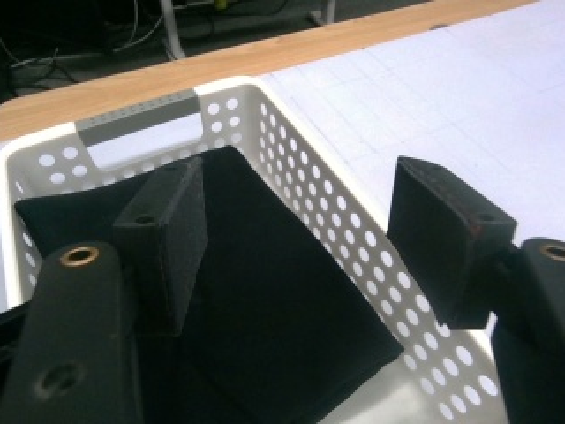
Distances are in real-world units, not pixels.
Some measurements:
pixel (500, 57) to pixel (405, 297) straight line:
14.9 inches
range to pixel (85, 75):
61.2 inches
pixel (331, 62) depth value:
16.6 inches
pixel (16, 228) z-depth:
7.6 inches
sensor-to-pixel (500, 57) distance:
17.3 inches
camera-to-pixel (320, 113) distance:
14.4 inches
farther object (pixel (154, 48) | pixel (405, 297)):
Pixel (154, 48)
